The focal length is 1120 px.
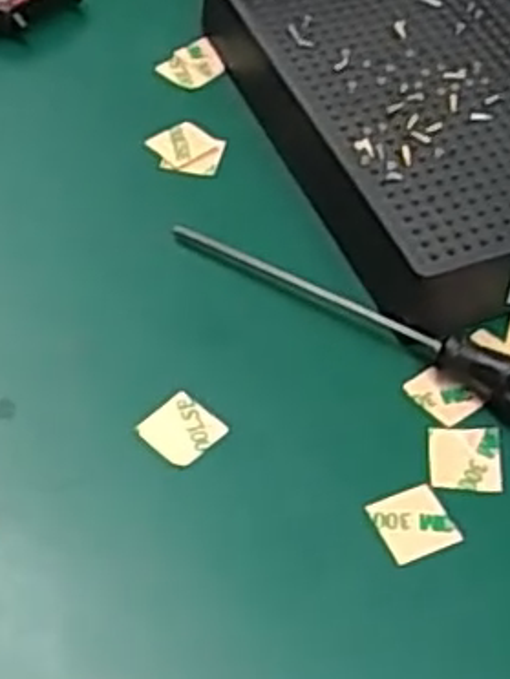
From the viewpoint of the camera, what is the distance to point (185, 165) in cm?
30.8

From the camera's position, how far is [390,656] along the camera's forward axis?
0.728ft

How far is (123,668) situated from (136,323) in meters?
0.087

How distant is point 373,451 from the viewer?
0.248m

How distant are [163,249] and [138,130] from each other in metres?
0.051

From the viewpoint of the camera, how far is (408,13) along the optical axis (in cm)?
33.2

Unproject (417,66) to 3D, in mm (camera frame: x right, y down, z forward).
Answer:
(46, -77, 317)

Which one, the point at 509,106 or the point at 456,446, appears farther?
the point at 509,106

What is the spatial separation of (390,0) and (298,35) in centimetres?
3.4

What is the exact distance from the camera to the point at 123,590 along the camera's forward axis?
22.9 centimetres

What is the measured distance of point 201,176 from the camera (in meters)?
0.306

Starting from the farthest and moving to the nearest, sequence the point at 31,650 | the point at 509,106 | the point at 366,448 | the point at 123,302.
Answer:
the point at 509,106, the point at 123,302, the point at 366,448, the point at 31,650

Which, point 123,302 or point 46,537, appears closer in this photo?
point 46,537

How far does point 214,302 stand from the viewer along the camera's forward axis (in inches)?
10.74

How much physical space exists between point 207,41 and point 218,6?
0.011 meters

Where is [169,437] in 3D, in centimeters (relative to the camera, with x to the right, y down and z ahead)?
(-1.9, 2.2, 24.9)

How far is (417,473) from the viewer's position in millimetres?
246

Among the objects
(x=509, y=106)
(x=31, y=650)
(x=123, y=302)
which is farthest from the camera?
(x=509, y=106)

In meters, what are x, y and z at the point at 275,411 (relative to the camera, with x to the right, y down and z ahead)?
(0.004, 0.016, 0.253)

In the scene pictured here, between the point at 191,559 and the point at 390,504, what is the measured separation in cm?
4.4

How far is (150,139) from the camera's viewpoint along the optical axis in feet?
1.023

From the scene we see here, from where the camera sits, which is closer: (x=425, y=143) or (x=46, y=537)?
(x=46, y=537)

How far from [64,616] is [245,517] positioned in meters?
0.043
